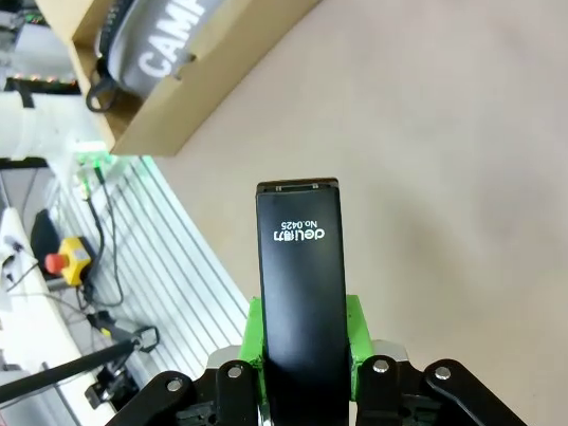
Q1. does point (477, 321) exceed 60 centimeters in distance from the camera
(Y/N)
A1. N

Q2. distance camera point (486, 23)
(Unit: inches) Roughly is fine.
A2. 10

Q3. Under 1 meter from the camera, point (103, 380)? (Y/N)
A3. Y

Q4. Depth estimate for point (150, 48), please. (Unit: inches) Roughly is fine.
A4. 14

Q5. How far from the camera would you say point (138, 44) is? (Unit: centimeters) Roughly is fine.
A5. 35

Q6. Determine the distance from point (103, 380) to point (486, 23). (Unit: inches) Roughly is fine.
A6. 33

